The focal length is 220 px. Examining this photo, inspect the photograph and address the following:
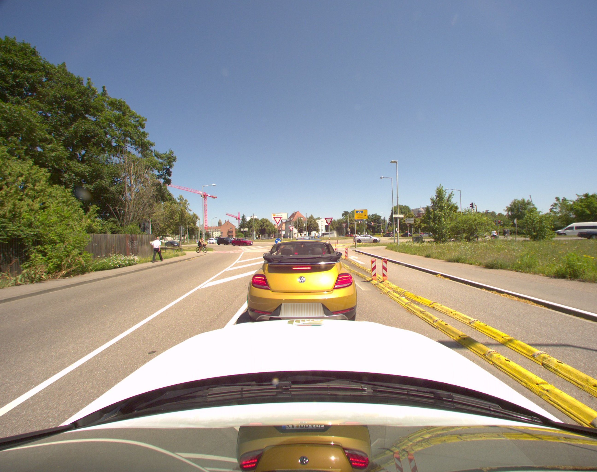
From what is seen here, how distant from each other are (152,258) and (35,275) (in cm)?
842

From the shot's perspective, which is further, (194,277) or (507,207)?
(507,207)

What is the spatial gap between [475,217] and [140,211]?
31.0 meters

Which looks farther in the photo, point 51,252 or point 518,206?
point 518,206

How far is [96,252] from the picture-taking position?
1272 cm

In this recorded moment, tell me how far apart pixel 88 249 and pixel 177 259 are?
6.12 metres

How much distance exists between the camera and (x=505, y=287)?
5.85 metres

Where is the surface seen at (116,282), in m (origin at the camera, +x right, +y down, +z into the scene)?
(-7.36, 1.86, 8.84)

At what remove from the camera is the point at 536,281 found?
6.24 metres

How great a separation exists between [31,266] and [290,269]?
40.4ft

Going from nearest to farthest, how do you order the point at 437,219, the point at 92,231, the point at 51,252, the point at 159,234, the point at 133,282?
the point at 133,282 < the point at 51,252 < the point at 92,231 < the point at 437,219 < the point at 159,234

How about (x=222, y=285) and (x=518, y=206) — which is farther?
(x=518, y=206)

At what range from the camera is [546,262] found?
783 cm

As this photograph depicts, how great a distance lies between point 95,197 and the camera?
17.7 metres

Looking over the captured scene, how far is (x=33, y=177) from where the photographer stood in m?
11.7

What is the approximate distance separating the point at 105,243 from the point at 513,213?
334ft

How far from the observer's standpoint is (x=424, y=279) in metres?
7.52

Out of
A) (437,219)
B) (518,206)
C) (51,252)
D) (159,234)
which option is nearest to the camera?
(51,252)

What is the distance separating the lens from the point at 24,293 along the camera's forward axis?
280 inches

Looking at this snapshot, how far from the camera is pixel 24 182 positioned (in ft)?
36.7

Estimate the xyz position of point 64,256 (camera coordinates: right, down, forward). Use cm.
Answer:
(-1078, 96, 1010)

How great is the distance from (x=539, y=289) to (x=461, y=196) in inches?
1891

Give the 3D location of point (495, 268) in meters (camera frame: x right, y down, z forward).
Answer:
(7.21, 1.25, 8.36)
